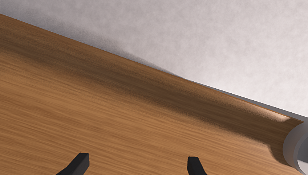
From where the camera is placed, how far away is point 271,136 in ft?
0.707

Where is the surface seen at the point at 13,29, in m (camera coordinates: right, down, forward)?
(-0.208, -0.086, 0.191)

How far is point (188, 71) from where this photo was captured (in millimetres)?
1137

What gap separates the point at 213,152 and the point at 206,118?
0.063 metres

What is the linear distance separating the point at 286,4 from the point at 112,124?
1.614 metres

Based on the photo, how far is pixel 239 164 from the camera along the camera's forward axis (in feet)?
0.731

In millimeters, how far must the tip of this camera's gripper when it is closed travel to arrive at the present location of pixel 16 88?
239

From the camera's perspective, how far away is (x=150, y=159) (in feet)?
0.726

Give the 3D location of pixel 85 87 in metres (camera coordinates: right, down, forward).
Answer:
(-0.109, 0.001, 0.203)

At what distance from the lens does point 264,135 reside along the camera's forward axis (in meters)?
0.215

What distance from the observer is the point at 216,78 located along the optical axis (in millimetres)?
1147

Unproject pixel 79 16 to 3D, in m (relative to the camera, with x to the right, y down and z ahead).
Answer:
(-0.617, -0.587, 1.072)

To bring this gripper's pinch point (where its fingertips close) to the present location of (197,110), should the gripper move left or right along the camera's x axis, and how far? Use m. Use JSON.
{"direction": "right", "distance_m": 0.082}

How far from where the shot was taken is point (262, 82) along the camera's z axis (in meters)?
1.152

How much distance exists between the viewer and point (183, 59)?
1.123 metres

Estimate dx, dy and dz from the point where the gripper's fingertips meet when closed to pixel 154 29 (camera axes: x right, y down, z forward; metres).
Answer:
(0.016, -0.535, 0.995)

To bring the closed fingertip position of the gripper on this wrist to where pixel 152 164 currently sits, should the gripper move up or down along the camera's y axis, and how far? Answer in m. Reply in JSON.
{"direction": "down", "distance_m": 0.079}

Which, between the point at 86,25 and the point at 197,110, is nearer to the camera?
the point at 197,110

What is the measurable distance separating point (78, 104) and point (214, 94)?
0.718 feet

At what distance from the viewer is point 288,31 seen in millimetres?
1090

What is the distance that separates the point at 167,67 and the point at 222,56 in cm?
48.7

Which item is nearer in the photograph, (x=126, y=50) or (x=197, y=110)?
(x=197, y=110)

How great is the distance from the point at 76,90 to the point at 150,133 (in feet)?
0.456

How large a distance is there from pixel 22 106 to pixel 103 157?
0.153 meters
